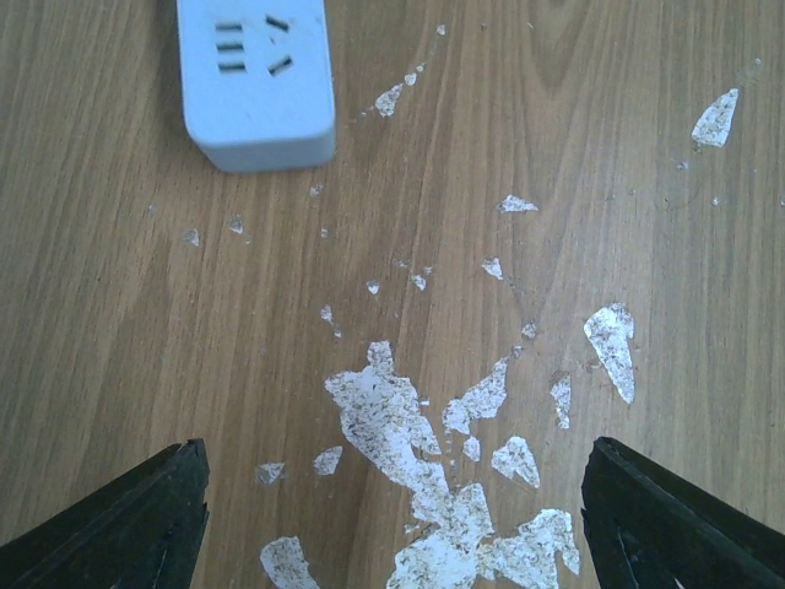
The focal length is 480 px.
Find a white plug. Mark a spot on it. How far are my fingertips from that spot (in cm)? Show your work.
Where the fingertips would meet: at (394, 472), depth ~ 9.5 cm
White plug: at (254, 55), depth ~ 13.9 cm
Ahead = object depth - fingertip depth = 13.9 - 9.5 = 4.4 cm
Right of the fingertips ~ -4.0 cm
Down from the fingertips ~ -10.5 cm
Total distance = sqrt(ahead**2 + right**2 + down**2) = sqrt(4.4**2 + (-4.0)**2 + (-10.5)**2) = 12.1 cm
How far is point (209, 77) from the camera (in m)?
0.14
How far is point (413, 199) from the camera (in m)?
0.17
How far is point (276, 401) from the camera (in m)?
0.16
